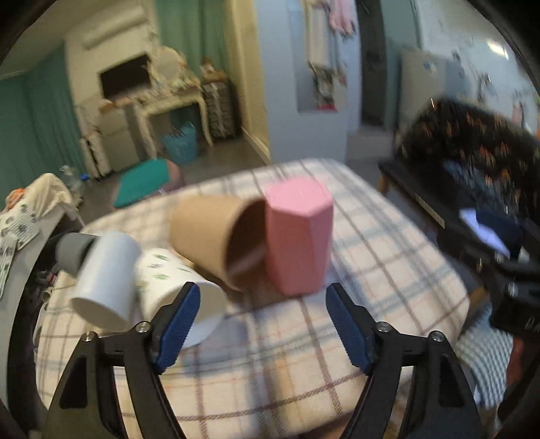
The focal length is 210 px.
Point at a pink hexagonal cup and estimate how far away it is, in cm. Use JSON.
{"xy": [297, 236], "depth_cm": 15.0}
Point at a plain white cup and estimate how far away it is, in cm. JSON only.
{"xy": [108, 280], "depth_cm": 15.3}
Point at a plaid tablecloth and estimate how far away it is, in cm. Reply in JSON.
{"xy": [388, 270], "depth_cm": 19.5}
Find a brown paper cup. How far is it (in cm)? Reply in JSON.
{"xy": [216, 240], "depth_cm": 15.6}
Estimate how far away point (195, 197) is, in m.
0.21
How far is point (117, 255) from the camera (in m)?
0.18
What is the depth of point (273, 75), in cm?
98.2
